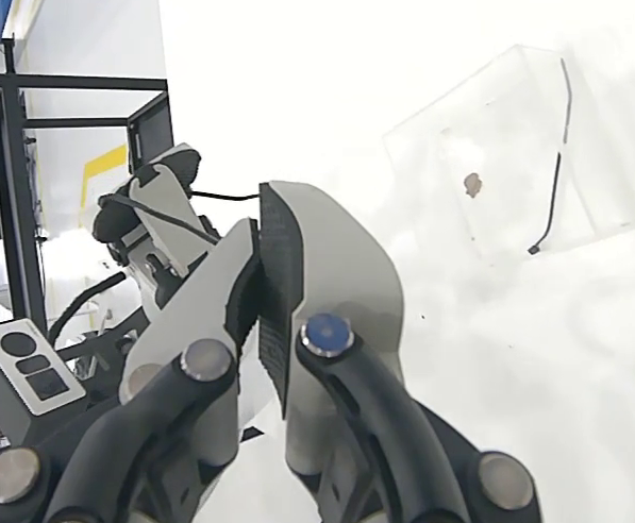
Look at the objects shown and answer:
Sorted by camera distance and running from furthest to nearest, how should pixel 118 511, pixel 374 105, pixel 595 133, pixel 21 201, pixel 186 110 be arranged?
pixel 21 201 → pixel 186 110 → pixel 374 105 → pixel 595 133 → pixel 118 511

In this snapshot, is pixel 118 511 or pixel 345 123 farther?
pixel 345 123

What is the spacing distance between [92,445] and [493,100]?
27.2 centimetres

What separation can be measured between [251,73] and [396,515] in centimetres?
45.8

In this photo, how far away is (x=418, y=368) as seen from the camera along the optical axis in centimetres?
37.0

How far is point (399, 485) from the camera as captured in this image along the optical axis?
70 millimetres

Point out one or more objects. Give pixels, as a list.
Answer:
- clear plastic bag (462,129)

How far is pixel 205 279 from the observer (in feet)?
0.346

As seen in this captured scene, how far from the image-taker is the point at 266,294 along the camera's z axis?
4.37 inches

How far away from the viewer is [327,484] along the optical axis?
97mm

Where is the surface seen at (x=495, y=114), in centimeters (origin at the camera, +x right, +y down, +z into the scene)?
(10.0, -8.0, 28.3)

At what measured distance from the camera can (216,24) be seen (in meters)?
0.511

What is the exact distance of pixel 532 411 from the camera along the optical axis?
0.305 metres

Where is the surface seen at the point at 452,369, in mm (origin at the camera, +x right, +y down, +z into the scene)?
(86, 71, 346)

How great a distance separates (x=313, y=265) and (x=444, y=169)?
0.244 meters

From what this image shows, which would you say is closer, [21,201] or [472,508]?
[472,508]

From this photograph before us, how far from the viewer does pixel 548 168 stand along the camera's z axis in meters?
0.267

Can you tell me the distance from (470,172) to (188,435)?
0.857ft
